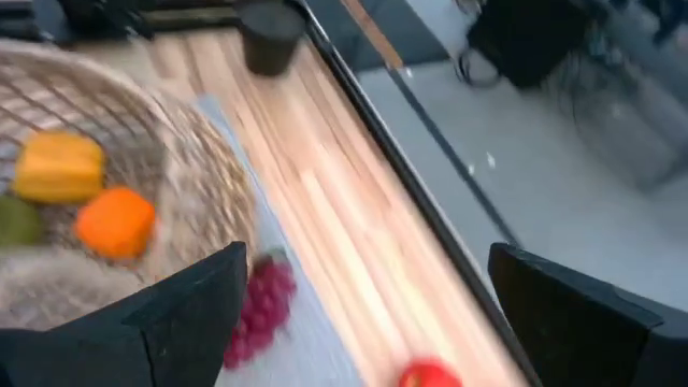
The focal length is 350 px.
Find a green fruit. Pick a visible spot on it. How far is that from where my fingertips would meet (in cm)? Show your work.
Where the fingertips would meet: pixel (375, 255), depth ≈ 10.9 cm
Green fruit: pixel (19, 218), depth ≈ 34.0 cm
Ahead = object depth − fingertip depth = 34.0 − 10.9 = 23.1 cm
Right of the fingertips ≈ -32.8 cm
Down from the fingertips ≈ 0.4 cm
Total distance = √(ahead² + right² + down²) = √(23.1² + (-32.8)² + 0.4²) = 40.1 cm
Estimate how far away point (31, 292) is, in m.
0.350
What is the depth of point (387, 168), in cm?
58.0
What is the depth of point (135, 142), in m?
0.457
